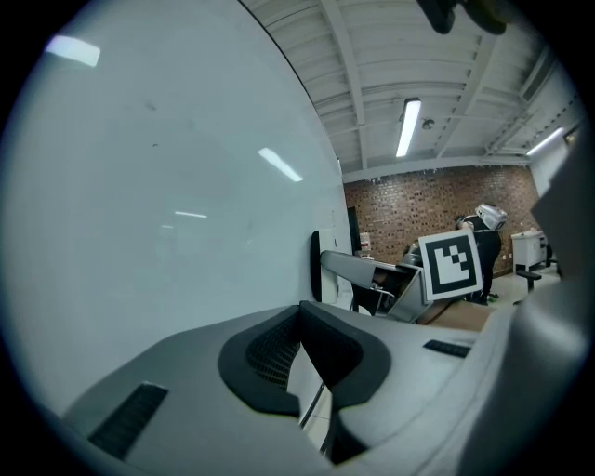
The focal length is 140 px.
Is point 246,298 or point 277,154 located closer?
point 246,298

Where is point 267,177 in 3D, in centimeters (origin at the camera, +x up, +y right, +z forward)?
(6.1, -3.2, 13.5)

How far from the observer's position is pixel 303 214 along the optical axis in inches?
8.30

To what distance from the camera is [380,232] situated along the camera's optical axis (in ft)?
6.902

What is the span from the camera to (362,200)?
224.1 centimetres

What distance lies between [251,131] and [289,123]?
5.03 inches

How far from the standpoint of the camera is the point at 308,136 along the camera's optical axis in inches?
11.44

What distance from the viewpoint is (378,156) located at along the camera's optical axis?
2.036m

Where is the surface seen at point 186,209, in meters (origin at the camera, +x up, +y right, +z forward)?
(0.015, -0.061, 0.064)

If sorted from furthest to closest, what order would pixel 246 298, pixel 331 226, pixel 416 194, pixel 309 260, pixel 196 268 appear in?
pixel 416 194 > pixel 331 226 > pixel 309 260 > pixel 246 298 > pixel 196 268

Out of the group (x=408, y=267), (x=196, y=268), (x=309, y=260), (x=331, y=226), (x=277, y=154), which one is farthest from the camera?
(x=331, y=226)

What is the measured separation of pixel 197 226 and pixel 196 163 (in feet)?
0.129

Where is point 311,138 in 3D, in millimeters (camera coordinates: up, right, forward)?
(253, 35, 318)

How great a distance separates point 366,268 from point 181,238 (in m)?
0.169

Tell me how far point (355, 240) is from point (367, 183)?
44.93 inches

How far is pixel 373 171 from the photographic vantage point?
215.9 cm

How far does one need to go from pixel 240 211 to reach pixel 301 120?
295 mm

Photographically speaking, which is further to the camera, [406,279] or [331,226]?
[331,226]

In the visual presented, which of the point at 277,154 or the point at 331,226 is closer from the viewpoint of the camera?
the point at 277,154

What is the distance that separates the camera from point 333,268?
17.1cm

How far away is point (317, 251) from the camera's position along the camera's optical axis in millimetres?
209

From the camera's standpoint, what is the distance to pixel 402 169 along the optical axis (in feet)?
6.373

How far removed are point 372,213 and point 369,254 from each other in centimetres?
68.5
